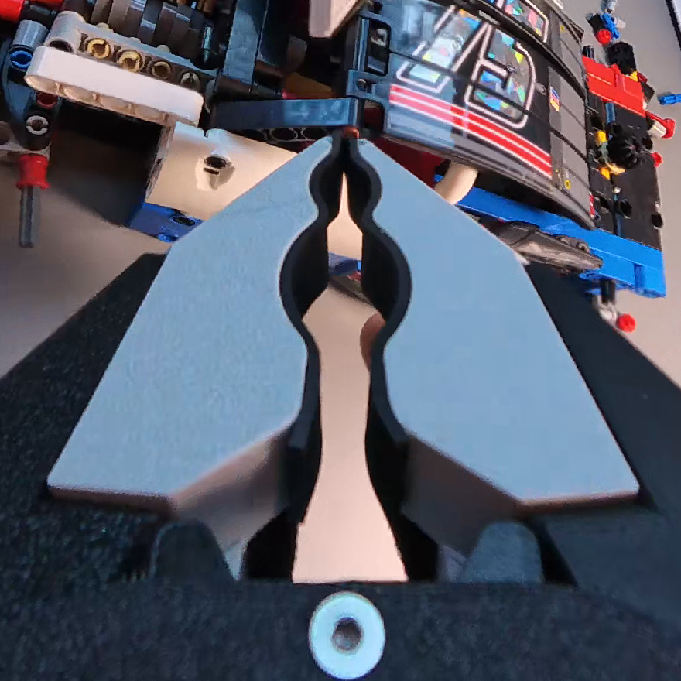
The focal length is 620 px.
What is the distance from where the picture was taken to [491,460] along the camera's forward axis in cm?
7.1

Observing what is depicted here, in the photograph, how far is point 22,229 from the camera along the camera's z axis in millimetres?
156

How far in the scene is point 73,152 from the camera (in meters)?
0.175

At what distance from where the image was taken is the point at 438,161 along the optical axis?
16.4 centimetres

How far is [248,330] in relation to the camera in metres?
0.085

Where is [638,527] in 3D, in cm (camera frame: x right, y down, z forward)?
(2.9, 1.7, 6.6)

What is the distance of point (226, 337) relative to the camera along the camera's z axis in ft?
0.275

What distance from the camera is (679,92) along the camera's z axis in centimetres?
33.0

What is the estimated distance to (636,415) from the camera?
75 millimetres

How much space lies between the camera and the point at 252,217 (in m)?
0.103
